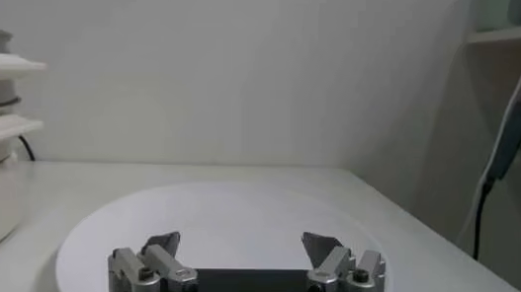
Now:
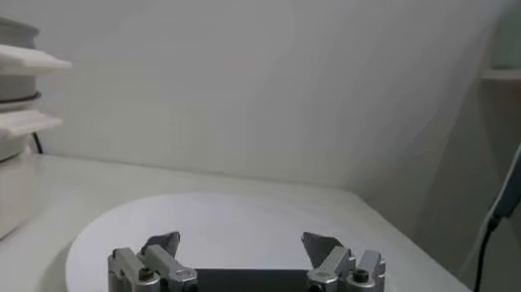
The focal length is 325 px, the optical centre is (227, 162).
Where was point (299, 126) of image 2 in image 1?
[287, 109]
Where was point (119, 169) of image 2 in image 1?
[111, 167]
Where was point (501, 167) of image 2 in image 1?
[493, 131]
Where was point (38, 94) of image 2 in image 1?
[17, 98]
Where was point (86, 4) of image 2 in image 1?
[61, 4]
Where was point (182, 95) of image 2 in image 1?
[167, 88]
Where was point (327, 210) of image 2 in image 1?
[322, 189]
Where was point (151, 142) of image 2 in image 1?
[141, 138]
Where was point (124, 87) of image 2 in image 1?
[108, 85]
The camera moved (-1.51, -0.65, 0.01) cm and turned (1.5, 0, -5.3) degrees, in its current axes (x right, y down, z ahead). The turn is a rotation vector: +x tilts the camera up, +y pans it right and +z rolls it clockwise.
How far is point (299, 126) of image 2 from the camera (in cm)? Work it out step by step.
In image 1: (287, 109)
Lens distortion: small
With the camera's turn undone = (287, 109) rotated by (-1.5, 0, 5.3) degrees = (291, 123)
Disparity in x = 291 - 299 = -8 px, too small to triangulate
Estimated depth ≈ 64.7 cm
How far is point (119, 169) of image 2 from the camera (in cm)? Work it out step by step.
In image 1: (111, 167)
Lens distortion: small
With the camera's turn undone = (111, 167) rotated by (-1.5, 0, 5.3) degrees = (111, 165)
Disparity in x = 111 - 119 = -8 px, too small to triangulate
Estimated depth ≈ 61.8 cm
